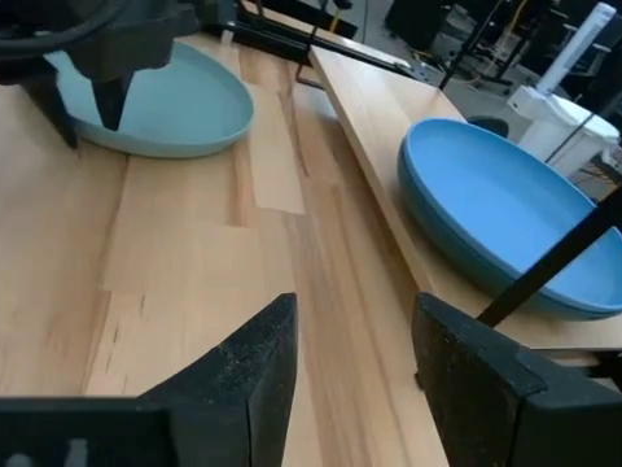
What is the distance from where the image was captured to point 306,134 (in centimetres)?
43.7

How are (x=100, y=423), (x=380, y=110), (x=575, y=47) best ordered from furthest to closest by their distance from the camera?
(x=575, y=47) → (x=380, y=110) → (x=100, y=423)

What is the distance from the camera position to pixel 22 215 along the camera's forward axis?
0.24 meters

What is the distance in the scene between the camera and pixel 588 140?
2.27 meters

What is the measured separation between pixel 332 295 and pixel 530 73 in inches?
183.83

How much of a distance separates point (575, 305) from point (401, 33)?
4029 mm

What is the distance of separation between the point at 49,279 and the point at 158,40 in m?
0.14

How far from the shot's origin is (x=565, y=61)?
3.66 metres

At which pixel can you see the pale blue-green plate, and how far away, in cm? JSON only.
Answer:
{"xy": [161, 105], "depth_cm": 36.9}

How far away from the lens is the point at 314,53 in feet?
1.59

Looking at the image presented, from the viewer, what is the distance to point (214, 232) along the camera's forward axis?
0.29 m

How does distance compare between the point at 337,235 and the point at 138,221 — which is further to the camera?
the point at 337,235

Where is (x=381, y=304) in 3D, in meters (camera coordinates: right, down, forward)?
(0.051, 0.051, 0.301)

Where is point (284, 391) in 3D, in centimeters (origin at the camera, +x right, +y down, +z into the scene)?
(-0.5, 3.2, 8.5)

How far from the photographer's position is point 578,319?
0.26 meters

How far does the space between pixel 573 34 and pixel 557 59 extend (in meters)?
0.39

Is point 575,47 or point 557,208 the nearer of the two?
point 557,208

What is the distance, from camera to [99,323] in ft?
0.70

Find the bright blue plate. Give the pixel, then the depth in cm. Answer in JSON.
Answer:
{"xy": [517, 206], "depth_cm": 36.2}
